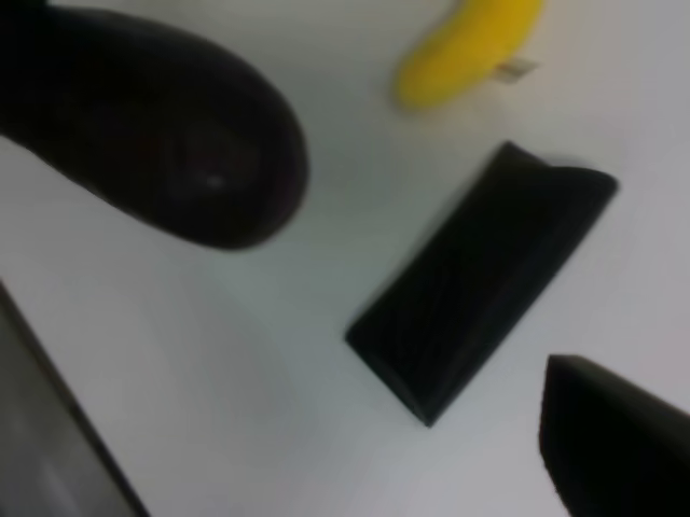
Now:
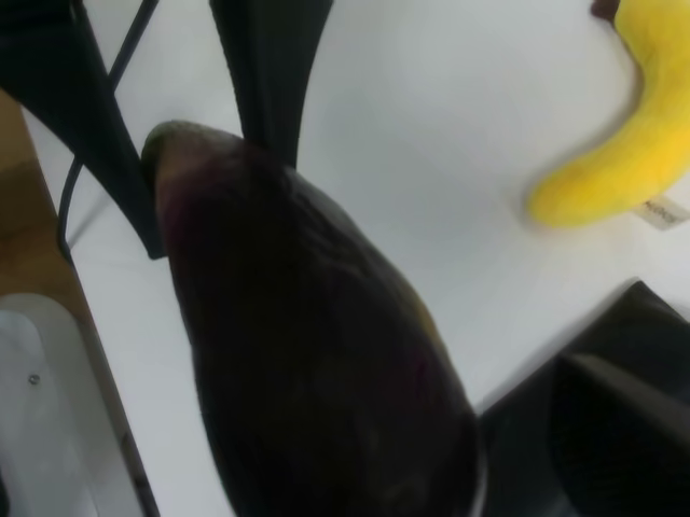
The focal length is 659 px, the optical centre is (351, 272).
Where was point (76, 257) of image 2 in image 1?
out of view
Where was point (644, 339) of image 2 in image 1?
[518, 190]
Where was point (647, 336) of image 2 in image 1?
[520, 186]
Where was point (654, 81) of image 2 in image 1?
out of view
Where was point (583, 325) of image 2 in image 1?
[465, 191]
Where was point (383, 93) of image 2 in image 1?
out of view
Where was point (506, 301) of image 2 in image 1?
[392, 183]
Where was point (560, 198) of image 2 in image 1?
[421, 75]
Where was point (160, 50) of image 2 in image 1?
out of view
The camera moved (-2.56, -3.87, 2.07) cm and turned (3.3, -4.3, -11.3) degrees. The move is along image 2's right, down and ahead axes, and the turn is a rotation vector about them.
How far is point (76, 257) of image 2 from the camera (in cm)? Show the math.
Match in image 1: out of view, so can't triangulate
Estimated depth ~ 41.2 cm
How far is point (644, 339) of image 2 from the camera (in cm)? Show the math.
Match in image 1: (518, 190)
Lens distortion: small
Without the rotation = (518, 190) rotated by (-3.3, 4.3, 11.3) degrees = (580, 266)
Disparity in y = 266 - 339 = -73 px
Pixels from centre = 266 - 272 = -6 px
Depth = (focal length * move down - pixels from centre * move ahead) / disparity = (659 * (-3.87) - (-6) * 2.07) / (-73) = (-2550.33 - (-12.42)) / (-73) = -2537.91 / (-73) = 34.8 cm
